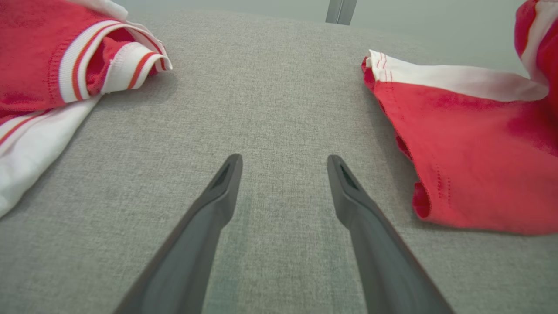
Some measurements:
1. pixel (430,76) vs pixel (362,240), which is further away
pixel (430,76)
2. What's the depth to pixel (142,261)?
around 10.7 cm
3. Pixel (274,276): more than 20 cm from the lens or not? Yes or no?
no
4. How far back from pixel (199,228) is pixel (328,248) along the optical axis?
around 5.1 cm
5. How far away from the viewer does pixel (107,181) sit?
around 12.9 cm
